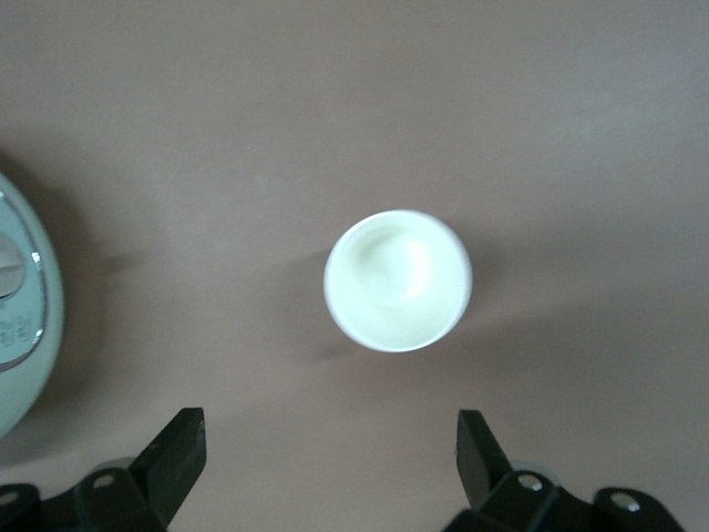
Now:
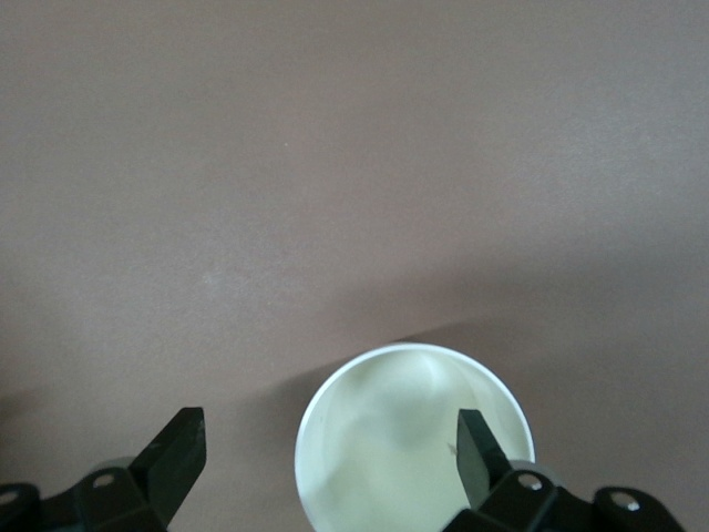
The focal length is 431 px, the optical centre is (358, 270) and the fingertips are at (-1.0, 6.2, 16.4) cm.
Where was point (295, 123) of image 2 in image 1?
[326, 66]
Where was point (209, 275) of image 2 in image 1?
[260, 177]
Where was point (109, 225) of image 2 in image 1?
[186, 136]
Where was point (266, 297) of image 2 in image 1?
[300, 195]
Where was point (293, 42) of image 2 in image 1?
[326, 3]
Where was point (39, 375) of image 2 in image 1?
[138, 242]
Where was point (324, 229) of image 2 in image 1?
[345, 148]
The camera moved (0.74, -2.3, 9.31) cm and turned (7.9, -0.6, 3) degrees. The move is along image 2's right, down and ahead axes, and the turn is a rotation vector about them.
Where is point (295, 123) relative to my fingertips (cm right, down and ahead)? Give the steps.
Same point in image 1: (326, 66)
Lens distortion: small
Corrected for the turn = (326, 66) rotated by (-7.9, 0.6, -3) degrees = (324, 136)
Disparity in x = 324 − 295 = 29 px
Pixels from centre = 324 − 358 = -34 px
Depth = (focal length × move right − pixels from centre × move ahead) ÷ disparity = (431 × 0.74 − (-34) × 9.31) ÷ 29 = (318.94 − (-316.54)) ÷ 29 = 635.48 ÷ 29 = 21.9 cm
Right of the camera = (x − centre x) × depth ÷ focal length = (295 − 358) × 21.9 ÷ 431 = -3.2 cm
Down from the camera = (y − centre y) × depth ÷ focal length = (123 − 270) × 21.9 ÷ 431 = -7.5 cm
Offset = (right, down, depth) − fingertips = (-3.2, -7.5, 21.9) − (-1.0, 6.2, 16.4) = (-2.2, -13.7, 5.5) cm
Between the fingers? no
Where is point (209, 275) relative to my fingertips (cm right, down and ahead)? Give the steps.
Same point in image 1: (260, 177)
Lens distortion: small
Corrected for the turn = (260, 177) rotated by (-7.9, 0.6, -3) degrees = (263, 243)
Disparity in x = 263 − 209 = 54 px
Pixels from centre = 263 − 358 = -95 px
Depth = (focal length × move right − pixels from centre × move ahead) ÷ disparity = (431 × 0.74 − (-95) × 9.31) ÷ 54 = (318.94 − (-884.45)) ÷ 54 = 1203.39 ÷ 54 = 22.3 cm
Right of the camera = (x − centre x) × depth ÷ focal length = (209 − 358) × 22.3 ÷ 431 = -7.7 cm
Down from the camera = (y − centre y) × depth ÷ focal length = (275 − 270) × 22.3 ÷ 431 = 0.3 cm
Offset = (right, down, depth) − fingertips = (-7.7, 0.3, 22.3) − (-1.0, 6.2, 16.4) = (-6.7, -5.9, 5.9) cm
Between the fingers? no
